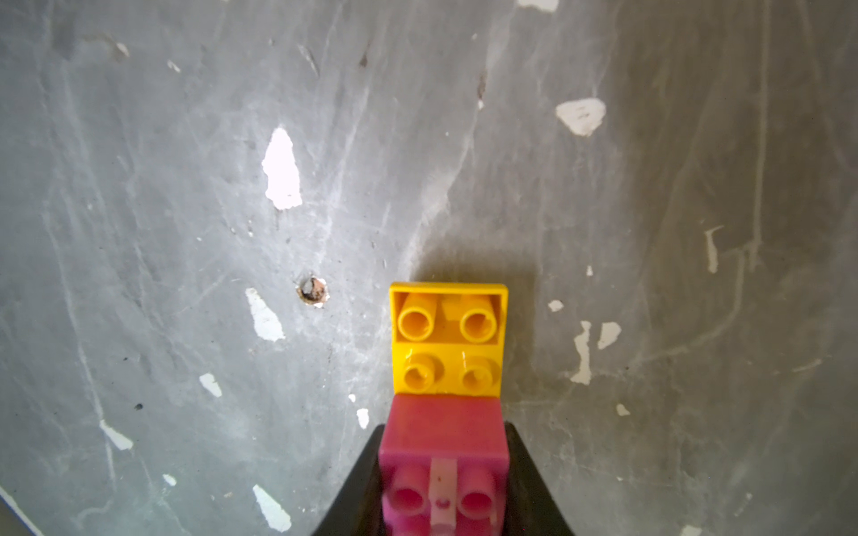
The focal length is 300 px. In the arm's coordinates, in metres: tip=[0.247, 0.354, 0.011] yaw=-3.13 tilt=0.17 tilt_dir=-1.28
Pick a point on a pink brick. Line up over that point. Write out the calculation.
Pink brick: pixel (443, 464)
Going straight down, the gripper lands at: (440, 441)
Error right in the image ~ 0.002 m
Error up in the image ~ 0.014 m, after correcting for the viewing angle (in raw pixels, the point is below the landing spot)
Image right, in the arm's axes = (cos(yaw), sin(yaw)) = (cos(-3.13), sin(-3.13)) = (-1.000, -0.012)
Image up, in the arm's axes = (-sin(yaw), cos(yaw)) = (0.012, -1.000)
Move = error right * image right + error up * image up = 0.002 * (-1.000, -0.012) + 0.014 * (0.012, -1.000) = (-0.002, -0.014) m
Target = tip + move = (0.247, 0.354) + (-0.002, -0.014) = (0.245, 0.340) m
Length of the move = sqrt((-0.002)**2 + (-0.014)**2) = 0.014 m
Lined up before the move (within 0.02 m)? 0.014 < 0.02, so yes
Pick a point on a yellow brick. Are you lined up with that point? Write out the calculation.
Yellow brick: pixel (448, 343)
Going straight down, the gripper lands at: (440, 441)
Error right in the image ~ 0.002 m
Error up in the image ~ 0.034 m
Image right, in the arm's axes = (cos(yaw), sin(yaw)) = (cos(-3.13), sin(-3.13)) = (-1.000, -0.012)
Image up, in the arm's axes = (-sin(yaw), cos(yaw)) = (0.012, -1.000)
Move = error right * image right + error up * image up = 0.002 * (-1.000, -0.012) + 0.034 * (0.012, -1.000) = (-0.002, -0.034) m
Target = tip + move = (0.247, 0.354) + (-0.002, -0.034) = (0.245, 0.320) m
Length of the move = sqrt((-0.002)**2 + (-0.034)**2) = 0.034 m
Lined up (within 0.02 m)? 0.034 >= 0.02, so no
